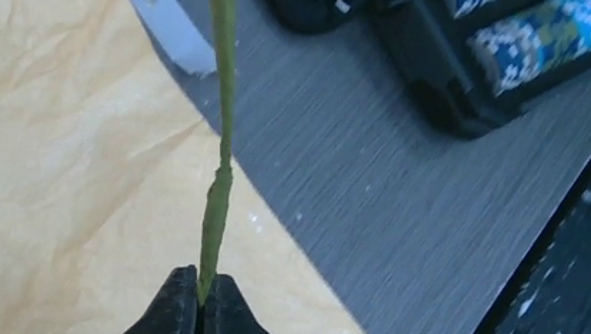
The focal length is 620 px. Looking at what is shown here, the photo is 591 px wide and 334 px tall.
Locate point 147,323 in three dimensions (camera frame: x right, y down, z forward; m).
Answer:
(-0.025, 0.027, 0.102)

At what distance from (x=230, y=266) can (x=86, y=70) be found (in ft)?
0.44

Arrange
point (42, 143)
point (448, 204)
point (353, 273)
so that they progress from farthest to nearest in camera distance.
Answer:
point (448, 204) > point (353, 273) > point (42, 143)

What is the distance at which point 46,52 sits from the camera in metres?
0.31

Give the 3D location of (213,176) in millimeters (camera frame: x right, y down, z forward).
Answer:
(-47, 6, 347)

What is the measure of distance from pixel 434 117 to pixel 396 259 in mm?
91

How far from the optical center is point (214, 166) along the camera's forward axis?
348 mm

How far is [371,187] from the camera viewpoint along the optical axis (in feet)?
1.28

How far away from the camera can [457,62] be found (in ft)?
1.22

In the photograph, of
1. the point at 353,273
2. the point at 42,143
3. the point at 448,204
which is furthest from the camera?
the point at 448,204

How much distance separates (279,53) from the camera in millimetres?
392

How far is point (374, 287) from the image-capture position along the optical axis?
374 mm

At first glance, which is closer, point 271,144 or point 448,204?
point 271,144

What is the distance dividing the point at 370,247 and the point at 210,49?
15.4 cm

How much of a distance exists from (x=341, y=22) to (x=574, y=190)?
0.670 feet

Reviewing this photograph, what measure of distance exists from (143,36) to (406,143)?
17.8cm

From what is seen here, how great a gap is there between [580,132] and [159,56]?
11.68 inches

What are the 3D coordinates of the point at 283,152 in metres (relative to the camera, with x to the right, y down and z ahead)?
(-0.009, -0.009, 0.375)

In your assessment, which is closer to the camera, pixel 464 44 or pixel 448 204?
pixel 464 44

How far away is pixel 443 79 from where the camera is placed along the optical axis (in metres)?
0.38

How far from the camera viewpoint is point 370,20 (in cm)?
41.9

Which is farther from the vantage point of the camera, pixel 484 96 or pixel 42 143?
pixel 484 96

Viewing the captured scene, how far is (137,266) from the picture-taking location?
0.32 meters
